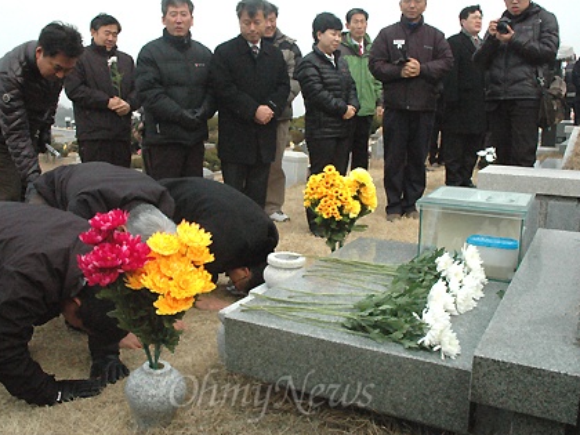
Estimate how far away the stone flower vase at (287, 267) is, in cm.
291.8
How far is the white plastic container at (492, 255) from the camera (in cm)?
303.3
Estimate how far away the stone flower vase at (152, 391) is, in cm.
190.2
